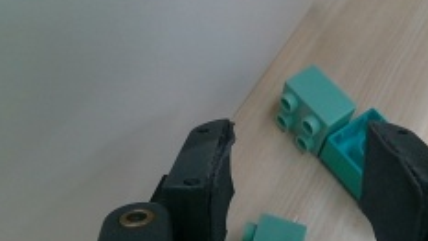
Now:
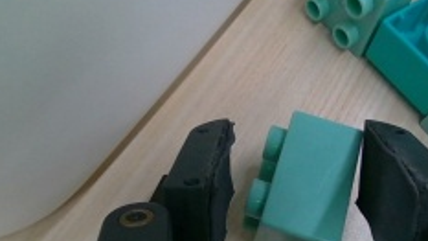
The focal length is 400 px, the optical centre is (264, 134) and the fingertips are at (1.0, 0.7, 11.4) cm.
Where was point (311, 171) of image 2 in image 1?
out of view
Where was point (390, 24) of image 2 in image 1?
[332, 140]
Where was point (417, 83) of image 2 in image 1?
[353, 181]
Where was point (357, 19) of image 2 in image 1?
[310, 136]
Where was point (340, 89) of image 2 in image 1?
[301, 182]
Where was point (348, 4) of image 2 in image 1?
[303, 125]
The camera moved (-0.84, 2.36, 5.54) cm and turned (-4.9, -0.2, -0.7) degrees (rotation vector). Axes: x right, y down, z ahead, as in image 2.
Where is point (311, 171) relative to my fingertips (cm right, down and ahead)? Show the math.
In image 1: out of view, so can't triangulate
Depth by eye ≈ 9.7 cm
Right of the camera = (x - centre x) * depth / focal length = (311 - 264) * 9.7 / 400 = 1.1 cm
Down from the camera = (y - centre y) * depth / focal length = (171 - 134) * 9.7 / 400 = 0.9 cm
From the fingertips = (right, down, depth) - fingertips = (1.1, 0.9, 9.7) - (1.0, 0.7, 11.4) = (0.1, 0.2, -1.7) cm
Would the fingertips close on that exact spot? yes
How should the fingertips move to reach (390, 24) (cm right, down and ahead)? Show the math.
In image 1: (332, 140)
Lens distortion: small
With the camera's turn undone = (332, 140) rotated by (4.9, 0.2, 0.7) degrees = (334, 107)
Shift in y = 107 - 24 = 83 px
Pixels from centre = 107 - 134 = -27 px
Depth = (focal length * move down - pixels from centre * move ahead) / shift = (400 * 2.36 - (-27) * 5.54) / 83 = (944 - (-149.58)) / 83 = 1093.58 / 83 = 13.2 cm
Right of the camera = (x - centre x) * depth / focal length = (390 - 264) * 13.2 / 400 = 4.2 cm
Down from the camera = (y - centre y) * depth / focal length = (24 - 134) * 13.2 / 400 = -3.6 cm
From the fingertips = (right, down, depth) - fingertips = (4.2, -3.6, 13.2) - (1.0, 0.7, 11.4) = (3.2, -4.3, 1.8) cm
Would the fingertips close on that exact spot? no
